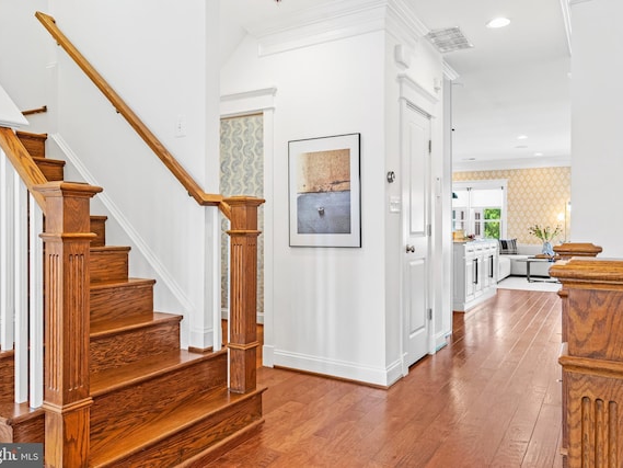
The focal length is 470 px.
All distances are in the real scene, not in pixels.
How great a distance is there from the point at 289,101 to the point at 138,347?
2.18 meters

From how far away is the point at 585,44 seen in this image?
2.54 meters

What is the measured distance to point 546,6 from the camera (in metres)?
3.50

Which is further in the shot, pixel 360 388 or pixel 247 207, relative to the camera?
pixel 360 388

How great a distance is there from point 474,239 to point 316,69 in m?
5.19

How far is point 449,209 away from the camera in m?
4.86

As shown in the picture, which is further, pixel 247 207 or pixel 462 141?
pixel 462 141

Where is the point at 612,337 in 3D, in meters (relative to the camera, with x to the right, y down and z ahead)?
(0.55, 0.19, 0.85)

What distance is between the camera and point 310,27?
3541mm

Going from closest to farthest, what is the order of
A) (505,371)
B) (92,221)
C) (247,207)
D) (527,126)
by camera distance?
(247,207) < (92,221) < (505,371) < (527,126)

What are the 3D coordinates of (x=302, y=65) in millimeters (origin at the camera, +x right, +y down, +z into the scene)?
(-67, -1305, 3638)

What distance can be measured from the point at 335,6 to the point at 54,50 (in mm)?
2046

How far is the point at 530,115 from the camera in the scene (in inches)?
280

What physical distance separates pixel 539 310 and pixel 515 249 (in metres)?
5.39

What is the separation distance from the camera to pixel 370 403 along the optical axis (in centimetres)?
300

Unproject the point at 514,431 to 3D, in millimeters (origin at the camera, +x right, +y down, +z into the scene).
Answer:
(1126, 1095, 2597)

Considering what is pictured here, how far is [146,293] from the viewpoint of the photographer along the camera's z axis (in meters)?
2.81

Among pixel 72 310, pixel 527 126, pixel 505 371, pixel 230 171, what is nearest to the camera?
pixel 72 310

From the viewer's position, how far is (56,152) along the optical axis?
3.31 meters

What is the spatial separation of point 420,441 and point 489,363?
67.1 inches

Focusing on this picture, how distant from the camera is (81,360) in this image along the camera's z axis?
1.77 m

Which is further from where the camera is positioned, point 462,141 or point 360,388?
point 462,141

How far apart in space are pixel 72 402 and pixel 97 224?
1591 mm
